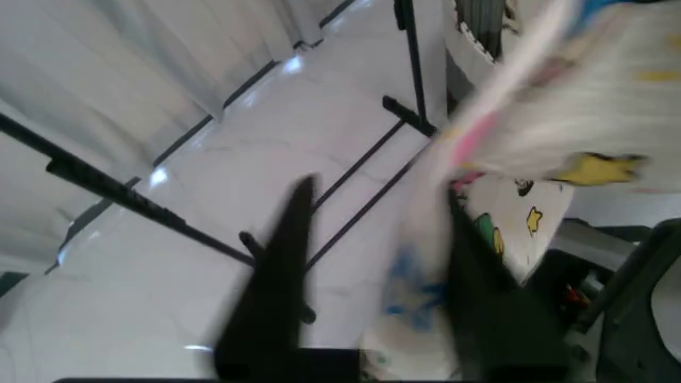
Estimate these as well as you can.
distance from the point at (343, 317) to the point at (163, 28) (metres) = 1.14
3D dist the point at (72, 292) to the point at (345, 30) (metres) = 1.56
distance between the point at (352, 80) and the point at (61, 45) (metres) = 0.98
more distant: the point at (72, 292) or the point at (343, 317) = point at (72, 292)
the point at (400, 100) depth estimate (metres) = 1.31
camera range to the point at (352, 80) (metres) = 1.42
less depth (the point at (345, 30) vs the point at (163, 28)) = point at (163, 28)
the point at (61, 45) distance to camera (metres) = 1.03
